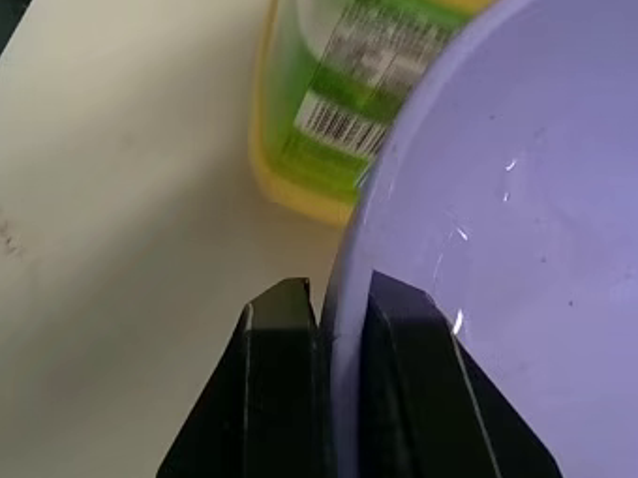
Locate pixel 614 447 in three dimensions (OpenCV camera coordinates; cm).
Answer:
(5.3, 3.7, 13.4)

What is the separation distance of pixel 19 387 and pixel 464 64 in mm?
170

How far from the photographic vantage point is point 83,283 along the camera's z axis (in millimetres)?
221

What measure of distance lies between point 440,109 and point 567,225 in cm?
5.3

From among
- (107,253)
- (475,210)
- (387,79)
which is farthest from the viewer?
(107,253)

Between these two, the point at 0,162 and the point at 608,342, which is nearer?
the point at 608,342

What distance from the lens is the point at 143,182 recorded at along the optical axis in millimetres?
234

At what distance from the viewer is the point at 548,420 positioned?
13.2 centimetres

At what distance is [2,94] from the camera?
9.16 inches

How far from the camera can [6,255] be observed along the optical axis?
0.218 meters

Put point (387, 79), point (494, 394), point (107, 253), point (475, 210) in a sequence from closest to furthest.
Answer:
point (494, 394)
point (475, 210)
point (387, 79)
point (107, 253)

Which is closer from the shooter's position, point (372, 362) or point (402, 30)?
point (372, 362)

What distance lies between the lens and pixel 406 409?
0.068 m

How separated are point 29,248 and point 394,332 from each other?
0.173 m

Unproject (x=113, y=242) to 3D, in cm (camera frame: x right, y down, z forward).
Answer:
(-6.3, 0.1, 22.6)

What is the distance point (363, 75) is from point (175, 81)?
10.8cm

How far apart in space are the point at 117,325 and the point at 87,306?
0.42 inches

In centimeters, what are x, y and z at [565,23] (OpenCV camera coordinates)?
(3.5, -3.1, 10.6)

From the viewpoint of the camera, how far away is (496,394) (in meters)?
0.071

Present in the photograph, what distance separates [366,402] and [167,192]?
0.171m

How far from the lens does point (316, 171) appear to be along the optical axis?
0.642 ft

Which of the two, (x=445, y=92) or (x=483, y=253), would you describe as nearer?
(x=445, y=92)

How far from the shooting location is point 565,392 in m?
0.133
